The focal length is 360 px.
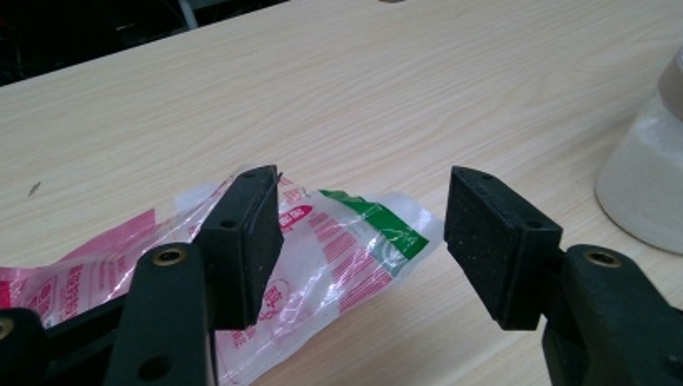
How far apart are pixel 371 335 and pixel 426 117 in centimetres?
19.1

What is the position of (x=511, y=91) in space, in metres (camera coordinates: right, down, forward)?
(0.152, -0.091, 0.324)

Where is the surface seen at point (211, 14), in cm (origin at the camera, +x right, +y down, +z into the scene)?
(-60.2, -82.6, 166.4)

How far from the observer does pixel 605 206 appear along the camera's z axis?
22.6cm

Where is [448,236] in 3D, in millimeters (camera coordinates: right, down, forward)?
(35, 14, 119)

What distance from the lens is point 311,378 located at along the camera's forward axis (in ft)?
0.589

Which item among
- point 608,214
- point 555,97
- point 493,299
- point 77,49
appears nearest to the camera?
point 493,299

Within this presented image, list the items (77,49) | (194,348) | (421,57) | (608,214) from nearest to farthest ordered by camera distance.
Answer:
1. (194,348)
2. (608,214)
3. (421,57)
4. (77,49)

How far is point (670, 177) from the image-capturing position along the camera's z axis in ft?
0.603

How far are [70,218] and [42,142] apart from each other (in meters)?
0.119

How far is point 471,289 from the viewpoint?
0.204 m

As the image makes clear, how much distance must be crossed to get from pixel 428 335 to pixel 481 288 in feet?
0.354

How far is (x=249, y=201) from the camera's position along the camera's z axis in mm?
85

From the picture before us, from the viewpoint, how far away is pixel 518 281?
0.265 ft

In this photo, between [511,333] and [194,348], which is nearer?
[194,348]

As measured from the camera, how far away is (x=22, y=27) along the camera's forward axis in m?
1.458

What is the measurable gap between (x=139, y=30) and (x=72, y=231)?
1.973 m

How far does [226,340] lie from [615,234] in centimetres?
22.8

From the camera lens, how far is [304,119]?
1.052 feet

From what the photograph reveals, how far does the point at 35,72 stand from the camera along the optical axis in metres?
1.493

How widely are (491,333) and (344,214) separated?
0.322ft

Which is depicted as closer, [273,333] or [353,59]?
[273,333]

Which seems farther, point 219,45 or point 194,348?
point 219,45
